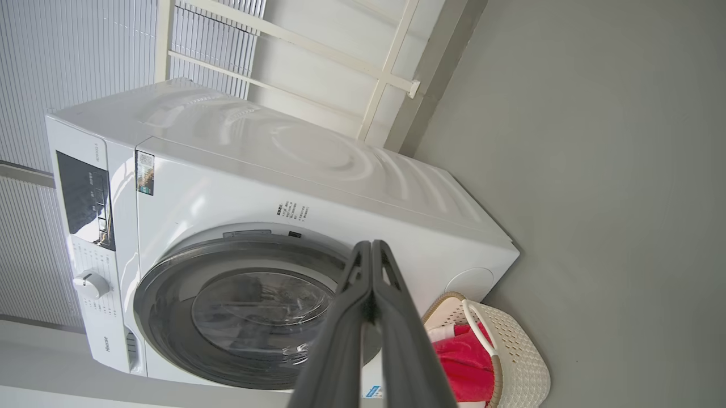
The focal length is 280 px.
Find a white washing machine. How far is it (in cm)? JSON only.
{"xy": [225, 199], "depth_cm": 46.4}
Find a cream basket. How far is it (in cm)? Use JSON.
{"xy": [520, 369], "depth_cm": 44.9}
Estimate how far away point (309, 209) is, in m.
0.486
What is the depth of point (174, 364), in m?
0.616
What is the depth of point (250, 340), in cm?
67.6
